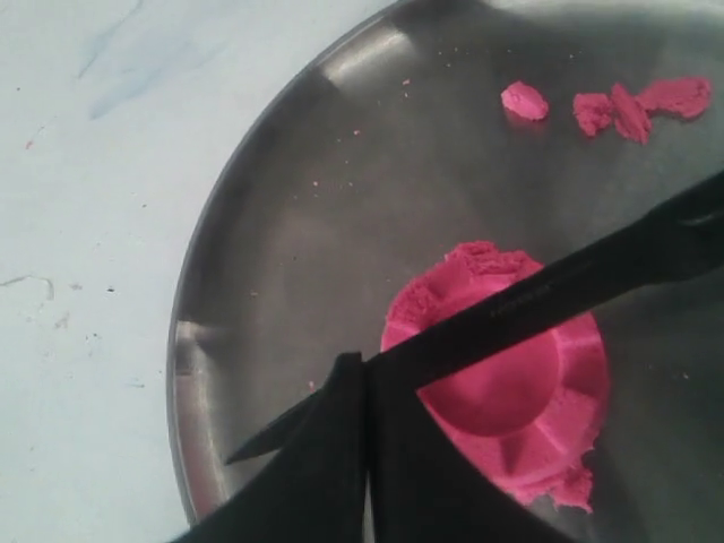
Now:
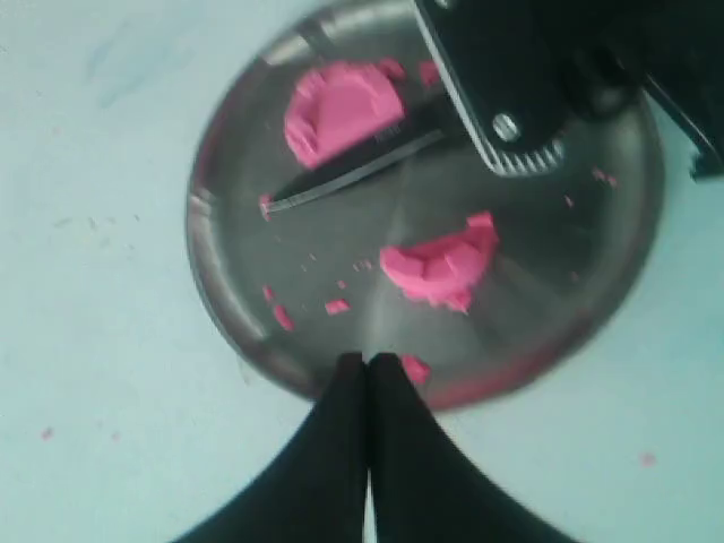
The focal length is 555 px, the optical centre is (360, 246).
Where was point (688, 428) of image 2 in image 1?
out of view
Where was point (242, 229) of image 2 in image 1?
[262, 338]
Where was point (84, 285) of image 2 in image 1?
[23, 386]
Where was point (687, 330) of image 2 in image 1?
out of view
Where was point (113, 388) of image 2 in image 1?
out of view
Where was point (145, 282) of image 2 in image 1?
[106, 398]
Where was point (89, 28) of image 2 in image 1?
[102, 20]
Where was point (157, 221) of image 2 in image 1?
[141, 303]
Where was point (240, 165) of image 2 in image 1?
[272, 235]
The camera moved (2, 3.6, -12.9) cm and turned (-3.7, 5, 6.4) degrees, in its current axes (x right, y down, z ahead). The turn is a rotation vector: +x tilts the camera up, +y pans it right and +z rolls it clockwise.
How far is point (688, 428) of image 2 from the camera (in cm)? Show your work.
Same point in image 1: out of view, so can't triangulate
Depth by eye ≈ 25.5 cm
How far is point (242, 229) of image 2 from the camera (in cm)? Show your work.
Same point in image 1: (262, 338)
Lens distortion: small
With the camera's turn undone = (262, 338) rotated by (3.7, -5, -6.4) degrees = (221, 316)
Disparity in y = 316 − 229 = 87 px
Pixels from centre = 316 − 246 = 70 px
Depth = (focal length × move down − pixels from centre × move ahead) ÷ disparity = (555 × 3.6 − 70 × (-12.9)) ÷ 87 = (1998 − (-903)) ÷ 87 = 2901 ÷ 87 = 33.3 cm
